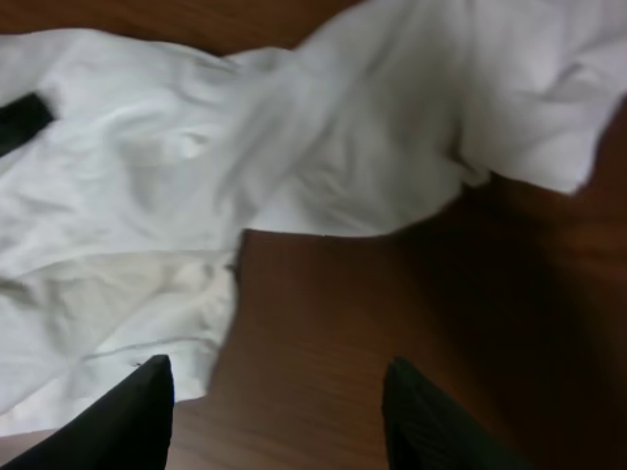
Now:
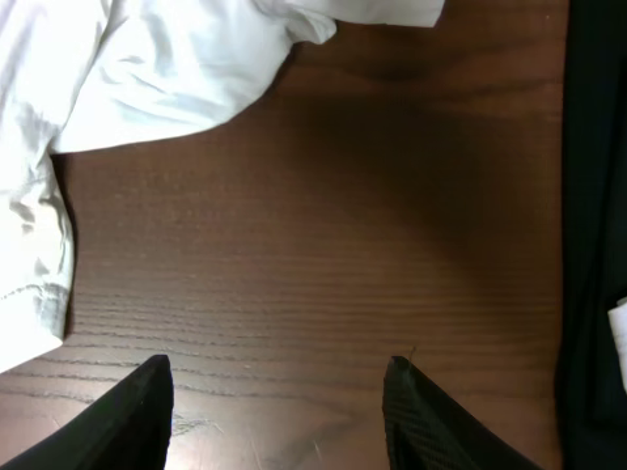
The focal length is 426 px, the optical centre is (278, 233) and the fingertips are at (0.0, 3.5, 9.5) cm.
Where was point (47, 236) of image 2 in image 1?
[218, 297]
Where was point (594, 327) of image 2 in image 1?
out of view
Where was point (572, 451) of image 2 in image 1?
out of view
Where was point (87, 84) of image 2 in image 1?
[286, 180]
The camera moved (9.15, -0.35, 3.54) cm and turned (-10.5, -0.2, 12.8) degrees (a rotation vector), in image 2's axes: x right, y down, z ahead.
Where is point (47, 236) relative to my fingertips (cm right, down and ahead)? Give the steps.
Match in image 1: (218, 297)
Lens distortion: small
With the camera's turn undone = (218, 297) rotated by (10.5, 0.2, -12.8) degrees = (227, 230)
Parallax in x = 227 − 47 = 180 px
Pixels from centre = 227 − 278 = -51 px
Depth = (focal length × move right − pixels from centre × move ahead) / parallax = (426 × 9.15 − (-51) × 3.54) / 180 = (3897.9 − (-180.54)) / 180 = 4078.44 / 180 = 22.7 cm
Right of the camera = (x − centre x) × depth / focal length = (47 − 278) × 22.7 / 426 = -12.3 cm
Down from the camera = (y − centre y) × depth / focal length = (236 − 233) × 22.7 / 426 = 0.2 cm
Offset = (right, down, depth) − fingertips = (-12.3, 0.2, 22.7) − (0.0, 3.5, 9.5) = (-12.3, -3.3, 13.2) cm
Would closing now pinch that exact spot? no
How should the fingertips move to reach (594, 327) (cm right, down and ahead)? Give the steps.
Match in image 1: out of view, so can't triangulate
Depth ≈ 23.6 cm
Right of the camera ≈ 17.7 cm
Down from the camera ≈ 5.3 cm
Offset = (right, down, depth) − fingertips = (17.7, 5.3, 23.6) − (0.0, 3.5, 9.5) = (17.7, 1.8, 14.1) cm
Would closing now pinch that exact spot? no
